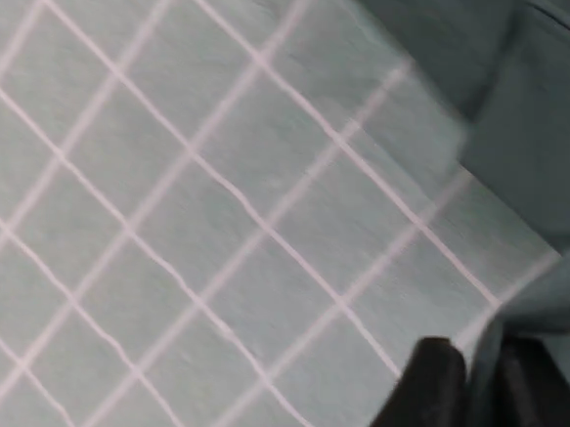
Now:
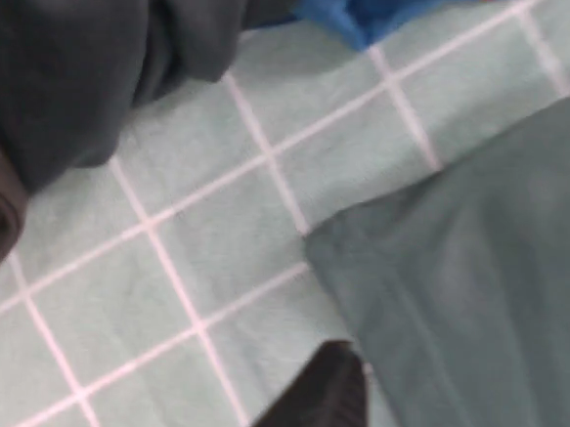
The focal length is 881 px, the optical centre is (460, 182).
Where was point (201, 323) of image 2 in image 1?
out of view
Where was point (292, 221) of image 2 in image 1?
out of view
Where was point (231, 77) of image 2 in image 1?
out of view
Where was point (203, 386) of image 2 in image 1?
out of view
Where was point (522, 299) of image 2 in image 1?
out of view
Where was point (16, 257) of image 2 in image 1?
out of view
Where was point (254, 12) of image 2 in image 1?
out of view
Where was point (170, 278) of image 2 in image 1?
out of view
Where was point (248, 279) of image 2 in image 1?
out of view
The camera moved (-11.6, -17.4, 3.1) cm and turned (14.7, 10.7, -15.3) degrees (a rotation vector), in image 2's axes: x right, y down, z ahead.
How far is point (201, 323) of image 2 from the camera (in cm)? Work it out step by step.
Same point in image 1: out of view, so can't triangulate
Depth by eye ≈ 29.2 cm
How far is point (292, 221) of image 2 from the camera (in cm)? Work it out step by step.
Same point in image 1: out of view, so can't triangulate
Depth by eye ≈ 28.9 cm
